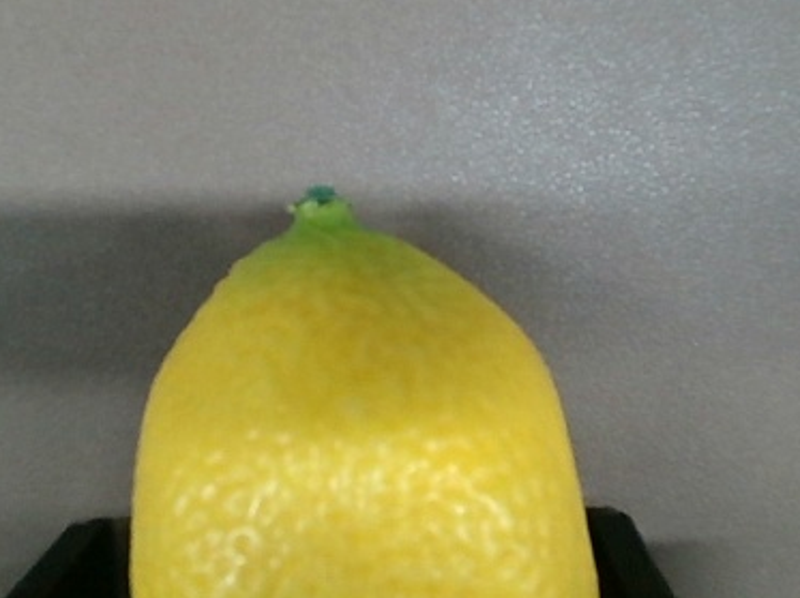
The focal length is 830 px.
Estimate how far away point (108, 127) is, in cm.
14.0
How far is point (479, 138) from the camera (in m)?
0.14
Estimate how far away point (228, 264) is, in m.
0.14
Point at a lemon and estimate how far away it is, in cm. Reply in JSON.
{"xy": [363, 562], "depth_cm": 8.7}
